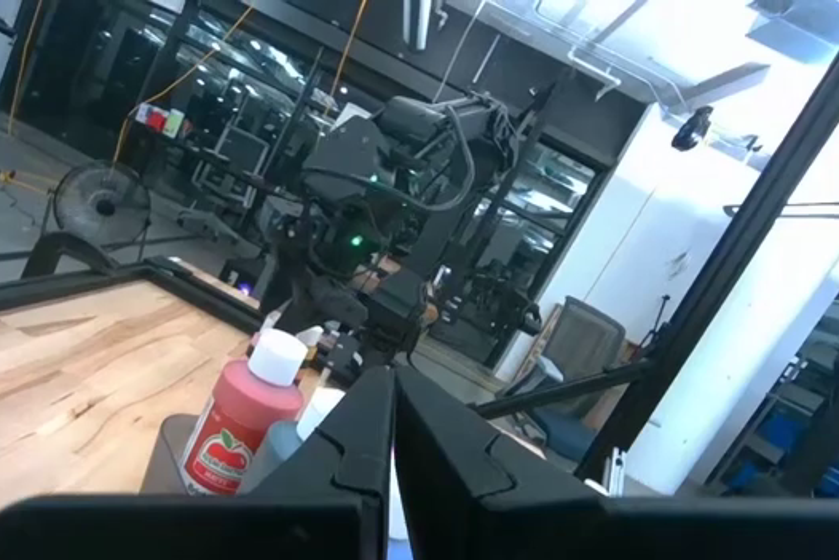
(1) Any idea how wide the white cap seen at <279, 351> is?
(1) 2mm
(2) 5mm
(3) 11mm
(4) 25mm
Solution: (4) 25mm
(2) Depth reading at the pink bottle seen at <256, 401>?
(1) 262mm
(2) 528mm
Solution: (1) 262mm
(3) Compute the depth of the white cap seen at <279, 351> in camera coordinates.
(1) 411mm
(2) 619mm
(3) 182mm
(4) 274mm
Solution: (4) 274mm
